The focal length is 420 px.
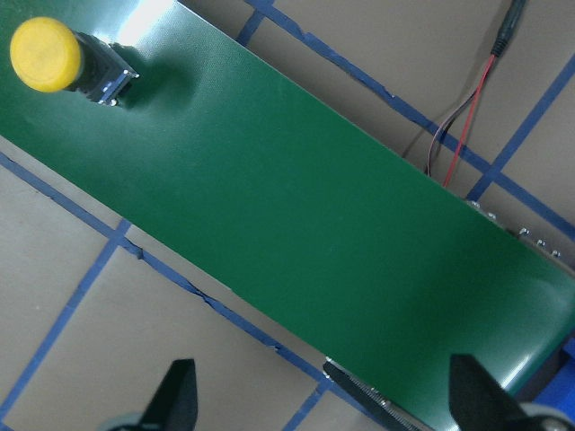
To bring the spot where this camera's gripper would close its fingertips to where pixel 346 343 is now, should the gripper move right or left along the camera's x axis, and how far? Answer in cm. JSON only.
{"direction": "right", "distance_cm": 3.0}

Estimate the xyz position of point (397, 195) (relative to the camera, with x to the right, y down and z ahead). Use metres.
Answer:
(0.075, -0.014, 0.291)

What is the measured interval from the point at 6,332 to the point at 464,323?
0.417 metres

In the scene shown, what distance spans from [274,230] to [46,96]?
7.34 inches

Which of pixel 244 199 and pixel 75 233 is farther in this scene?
pixel 75 233

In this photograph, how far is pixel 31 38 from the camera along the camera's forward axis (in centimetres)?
24.5

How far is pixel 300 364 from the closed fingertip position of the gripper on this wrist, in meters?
0.247

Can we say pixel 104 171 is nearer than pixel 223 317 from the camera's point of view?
Yes

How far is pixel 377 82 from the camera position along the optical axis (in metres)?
0.347

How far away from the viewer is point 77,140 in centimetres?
29.7

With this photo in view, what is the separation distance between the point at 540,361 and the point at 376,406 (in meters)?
0.127

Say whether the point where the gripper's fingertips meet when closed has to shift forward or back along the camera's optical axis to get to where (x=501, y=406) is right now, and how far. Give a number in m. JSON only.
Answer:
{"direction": "back", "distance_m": 0.049}

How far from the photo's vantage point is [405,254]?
0.298 metres

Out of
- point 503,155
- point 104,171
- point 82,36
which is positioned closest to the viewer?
point 82,36

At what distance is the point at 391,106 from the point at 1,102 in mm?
295

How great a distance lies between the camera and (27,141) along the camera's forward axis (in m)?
0.298

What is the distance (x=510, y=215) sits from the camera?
0.358m

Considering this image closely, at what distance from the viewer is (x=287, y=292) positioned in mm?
306

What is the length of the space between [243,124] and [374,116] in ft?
0.399

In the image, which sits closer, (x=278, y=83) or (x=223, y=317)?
(x=278, y=83)

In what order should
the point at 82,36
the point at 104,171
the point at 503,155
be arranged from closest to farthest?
the point at 82,36 → the point at 104,171 → the point at 503,155

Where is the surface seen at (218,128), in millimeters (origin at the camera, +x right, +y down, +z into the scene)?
(-49, -61, 291)

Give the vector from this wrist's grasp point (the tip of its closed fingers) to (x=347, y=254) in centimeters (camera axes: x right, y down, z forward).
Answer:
(3.0, -3.0, 14.0)

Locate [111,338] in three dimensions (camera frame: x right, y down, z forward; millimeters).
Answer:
(-170, 118, 399)

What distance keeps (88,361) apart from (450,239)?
350 mm

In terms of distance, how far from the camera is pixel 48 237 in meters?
0.387

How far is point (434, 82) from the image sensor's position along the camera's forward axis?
1.130 ft
